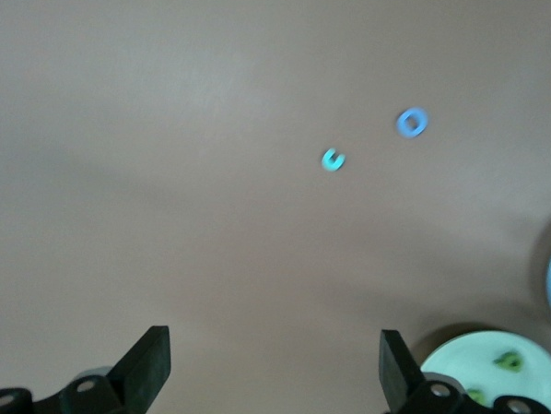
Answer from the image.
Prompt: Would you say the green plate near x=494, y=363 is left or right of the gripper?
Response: Right

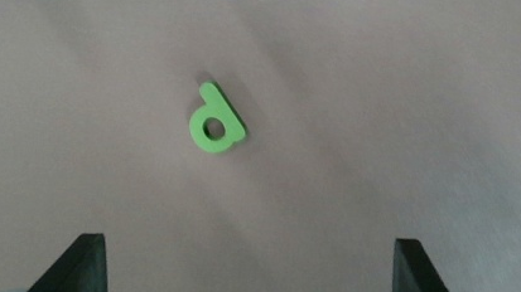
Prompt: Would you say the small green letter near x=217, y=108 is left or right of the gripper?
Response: Left

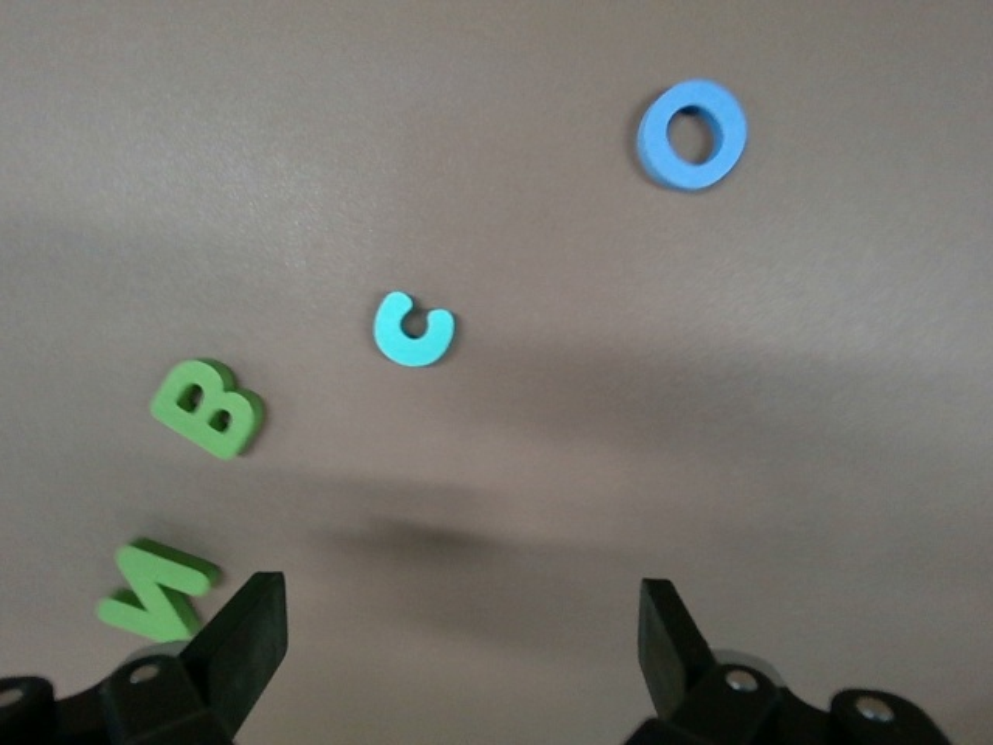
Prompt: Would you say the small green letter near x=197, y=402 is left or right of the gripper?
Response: Left

